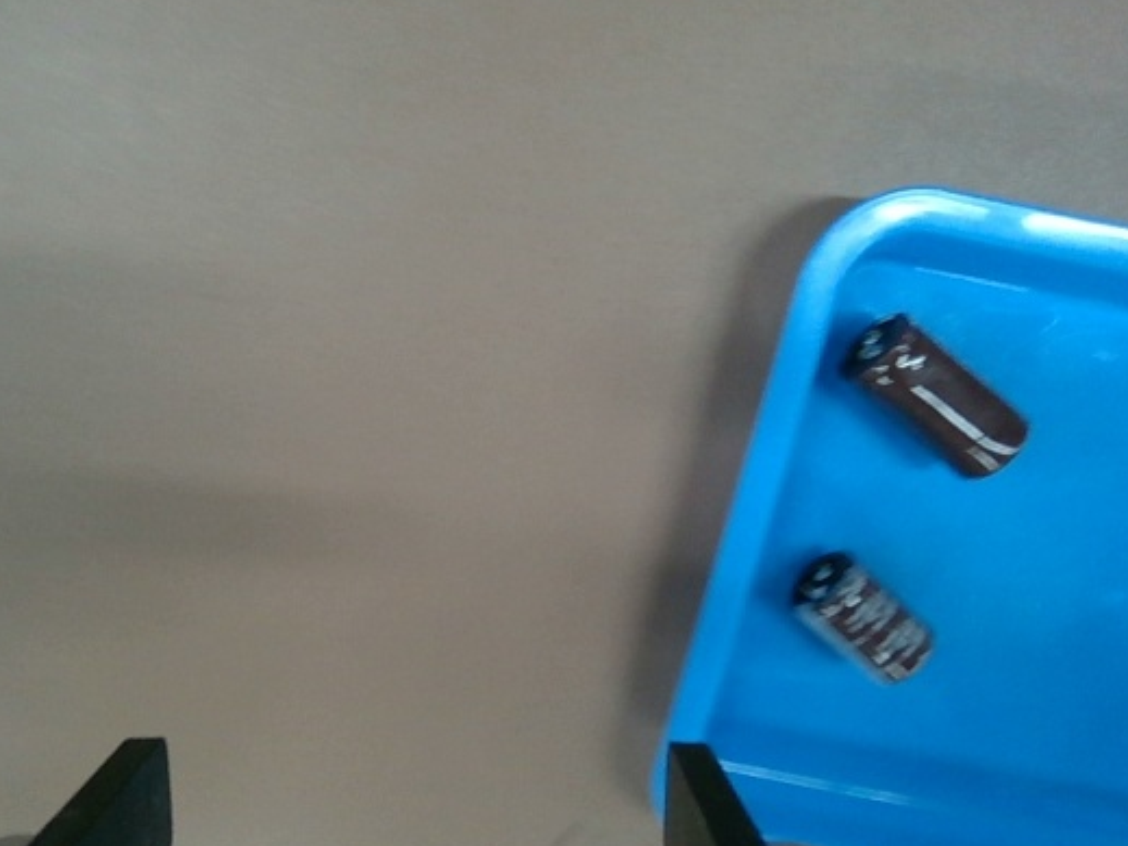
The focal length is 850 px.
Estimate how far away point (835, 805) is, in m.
0.354
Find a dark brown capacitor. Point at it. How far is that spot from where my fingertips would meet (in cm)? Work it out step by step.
Where the fingertips would meet: pixel (417, 786), depth ~ 16.4 cm
Dark brown capacitor: pixel (894, 359), depth ~ 28.4 cm
Ahead = object depth - fingertip depth = 28.4 - 16.4 = 12.0 cm
Right of the fingertips ~ 15.4 cm
Down from the fingertips ~ -9.9 cm
Total distance = sqrt(ahead**2 + right**2 + down**2) = sqrt(12.0**2 + 15.4**2 + (-9.9)**2) = 21.9 cm
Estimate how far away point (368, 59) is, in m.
0.292
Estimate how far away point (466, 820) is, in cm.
37.7
